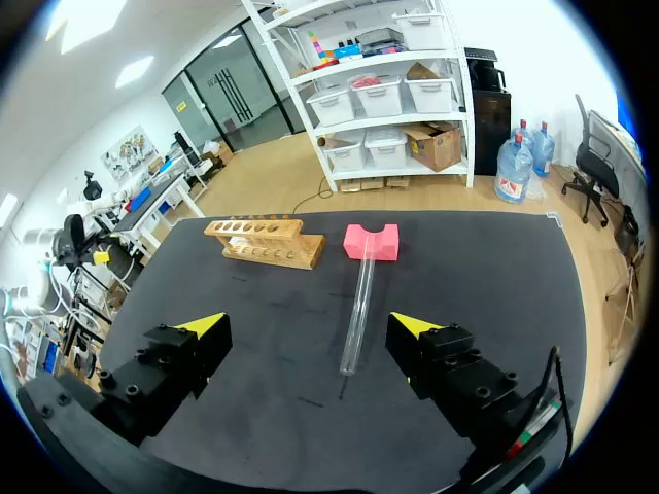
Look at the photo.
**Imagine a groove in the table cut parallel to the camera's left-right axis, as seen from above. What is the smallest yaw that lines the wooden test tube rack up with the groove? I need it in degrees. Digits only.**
15

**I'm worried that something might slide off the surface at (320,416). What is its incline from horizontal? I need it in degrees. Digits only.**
0

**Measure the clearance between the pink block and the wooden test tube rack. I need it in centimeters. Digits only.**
5.2

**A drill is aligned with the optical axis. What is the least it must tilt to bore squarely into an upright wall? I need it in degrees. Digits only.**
46

